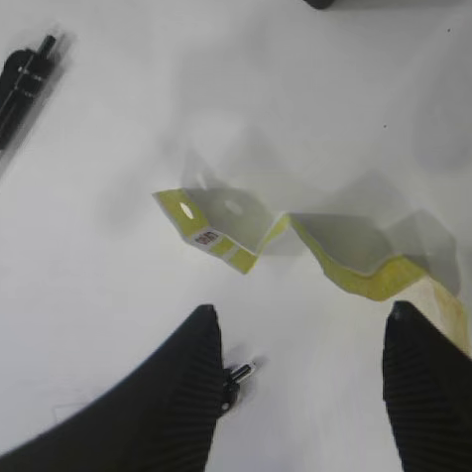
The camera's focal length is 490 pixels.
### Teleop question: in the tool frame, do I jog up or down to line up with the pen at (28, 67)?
up

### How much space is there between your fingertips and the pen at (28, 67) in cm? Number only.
15.5

